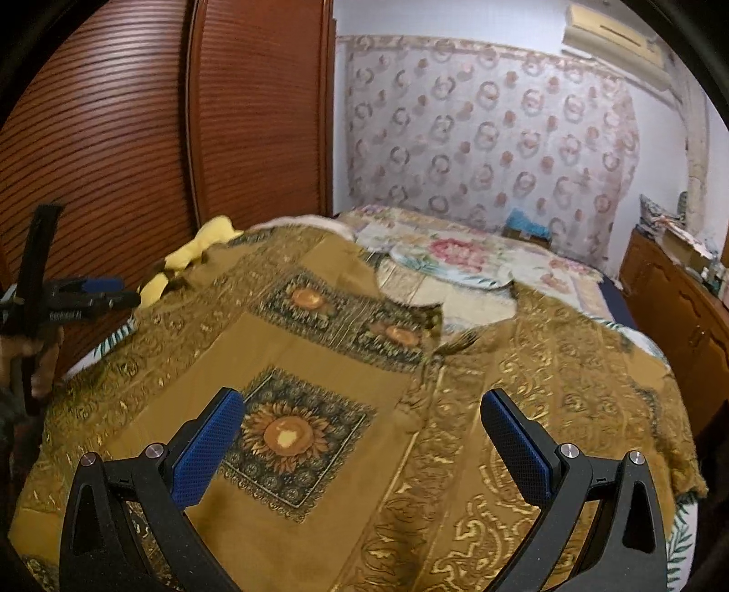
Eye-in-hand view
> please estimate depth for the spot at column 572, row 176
Approximately 1.408 metres.
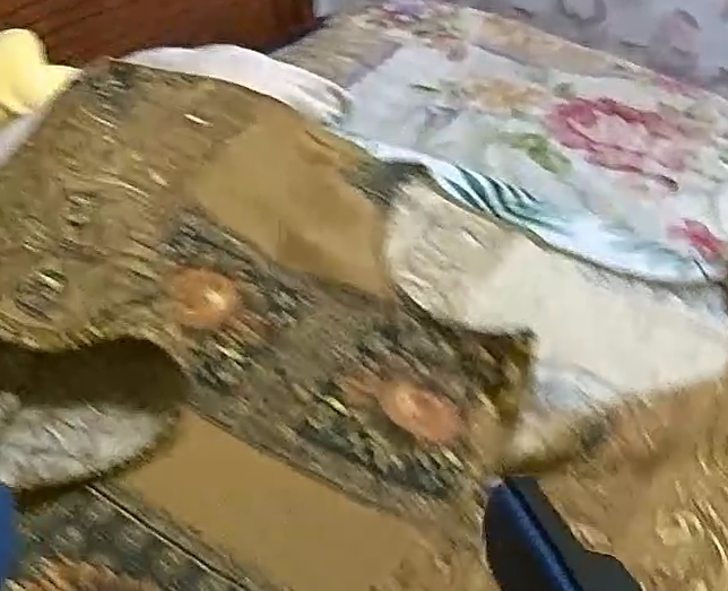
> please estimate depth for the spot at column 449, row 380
Approximately 0.274 metres.
